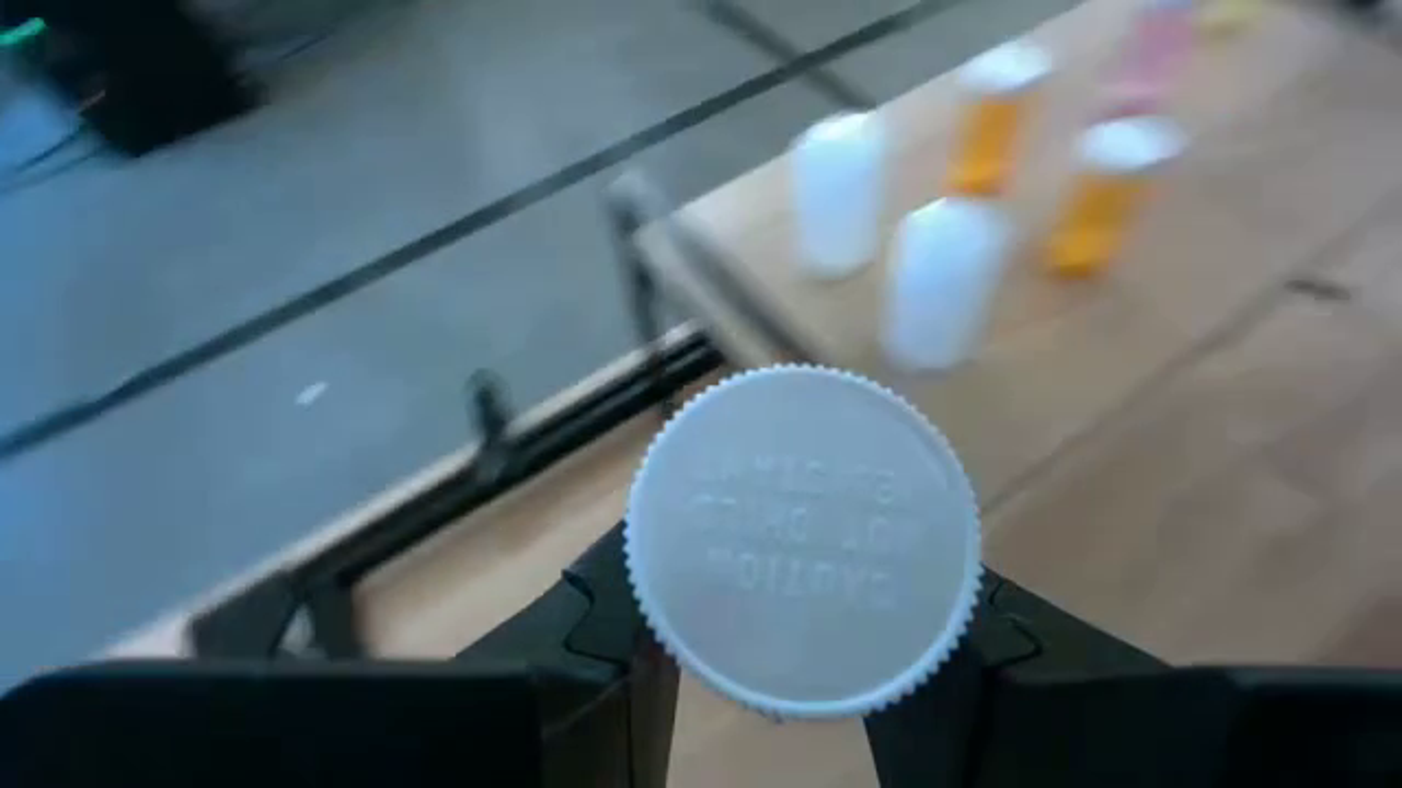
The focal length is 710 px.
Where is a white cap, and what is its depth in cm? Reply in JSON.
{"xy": [800, 532], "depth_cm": 6.2}
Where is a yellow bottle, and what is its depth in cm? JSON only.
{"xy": [1131, 143], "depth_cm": 25.4}
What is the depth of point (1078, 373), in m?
0.27
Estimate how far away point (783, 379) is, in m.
0.07
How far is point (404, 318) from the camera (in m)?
1.72
